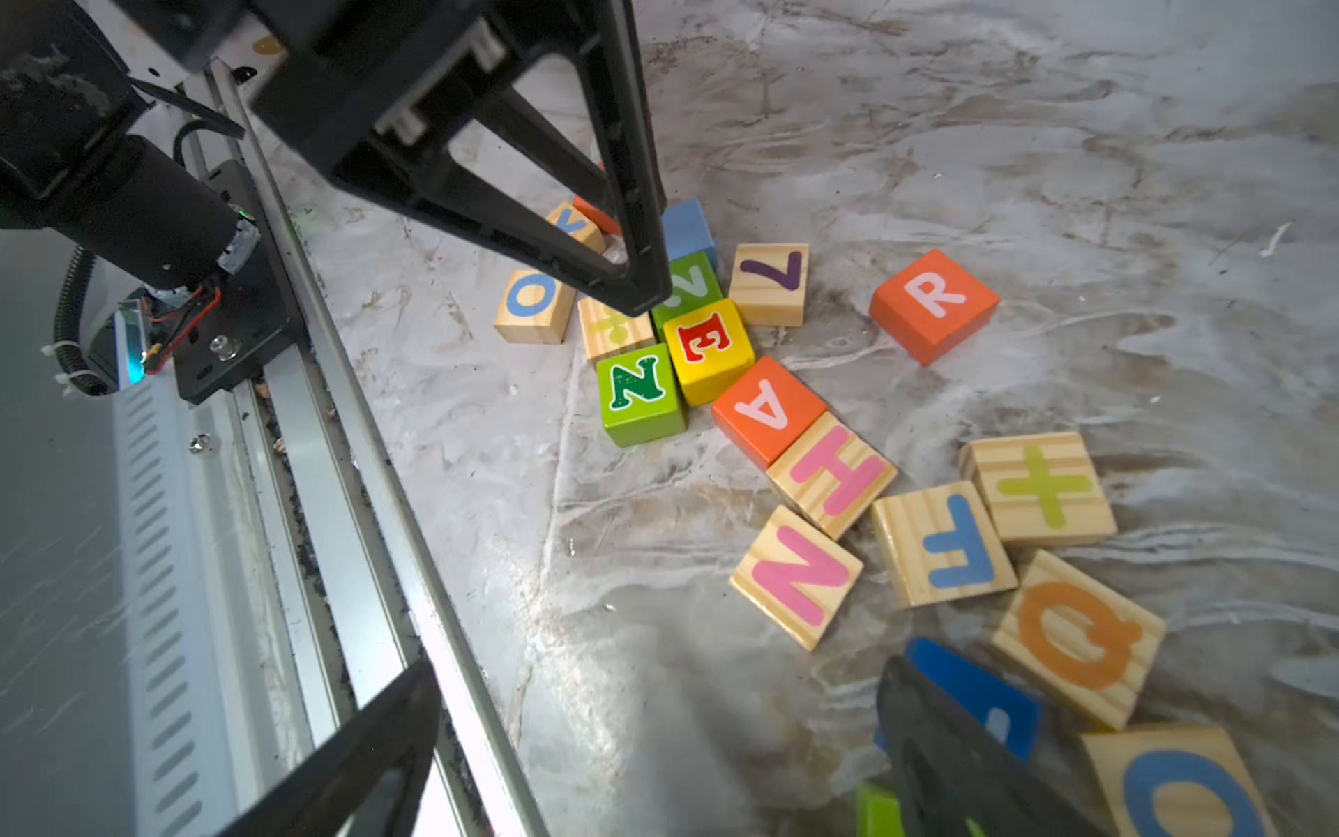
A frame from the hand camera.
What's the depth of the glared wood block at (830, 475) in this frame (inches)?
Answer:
6.0
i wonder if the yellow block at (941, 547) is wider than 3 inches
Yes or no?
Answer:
No.
